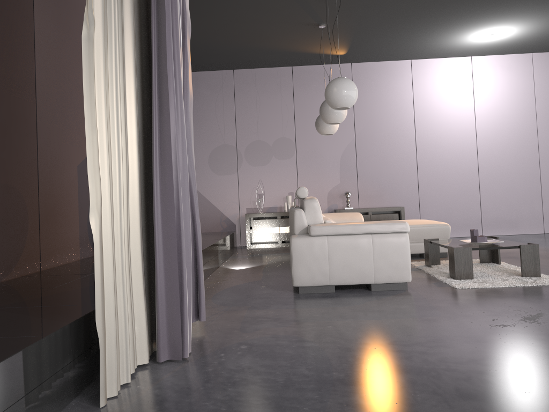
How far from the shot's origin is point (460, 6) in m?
5.77

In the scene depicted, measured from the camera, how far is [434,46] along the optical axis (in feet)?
24.1

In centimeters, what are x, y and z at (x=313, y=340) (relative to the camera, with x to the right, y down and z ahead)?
(21, 83, 250)

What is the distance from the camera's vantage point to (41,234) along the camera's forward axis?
3.58 m

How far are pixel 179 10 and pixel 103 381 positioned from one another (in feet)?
6.32

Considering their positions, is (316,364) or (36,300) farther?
(36,300)

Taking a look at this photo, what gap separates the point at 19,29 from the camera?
3.40 meters

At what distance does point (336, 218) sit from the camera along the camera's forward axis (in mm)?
6168

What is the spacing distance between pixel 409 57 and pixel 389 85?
1.77 ft

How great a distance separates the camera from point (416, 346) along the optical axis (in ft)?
7.60

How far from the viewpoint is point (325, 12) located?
18.9ft

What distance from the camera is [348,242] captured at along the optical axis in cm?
371

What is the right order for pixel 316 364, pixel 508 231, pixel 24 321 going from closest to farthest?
pixel 24 321
pixel 316 364
pixel 508 231

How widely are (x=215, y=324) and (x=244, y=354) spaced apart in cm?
64

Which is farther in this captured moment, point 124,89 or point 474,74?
point 474,74

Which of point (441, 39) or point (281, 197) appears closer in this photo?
point (441, 39)

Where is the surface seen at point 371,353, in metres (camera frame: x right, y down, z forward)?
(0.46, 0.81, 2.25)

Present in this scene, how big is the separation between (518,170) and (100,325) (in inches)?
303

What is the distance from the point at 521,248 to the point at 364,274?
1.38m

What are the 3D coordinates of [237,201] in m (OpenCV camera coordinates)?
(-0.62, 0.33, 7.99)

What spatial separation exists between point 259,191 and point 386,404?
6362 mm

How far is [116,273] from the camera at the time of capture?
6.50 ft

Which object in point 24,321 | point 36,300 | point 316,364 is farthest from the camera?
point 36,300
